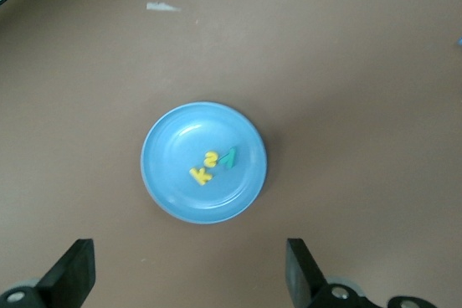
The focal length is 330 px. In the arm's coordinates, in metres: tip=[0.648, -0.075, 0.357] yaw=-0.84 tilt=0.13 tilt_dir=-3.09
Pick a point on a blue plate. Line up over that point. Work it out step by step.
Blue plate: at (183, 132)
Going straight down, the gripper lands at: (223, 120)
Gap right in the image ≈ -0.064 m
Gap up in the image ≈ -0.020 m
Image right, in the arm's axes = (cos(yaw), sin(yaw)) = (cos(-0.84), sin(-0.84)) = (0.667, -0.745)
Image up, in the arm's axes = (-sin(yaw), cos(yaw)) = (0.745, 0.667)
Move = gap right × image right + gap up × image up = -0.064 × (0.667, -0.745) + (-0.020) × (0.745, 0.667) = (-0.058, 0.034) m
New position = tip + move = (0.648, -0.075) + (-0.058, 0.034) = (0.590, -0.041) m
Distance to move = √((-0.058)² + 0.034²) = 0.067 m
Already lined up (within 0.02 m)? 0.067 ≥ 0.02, so no
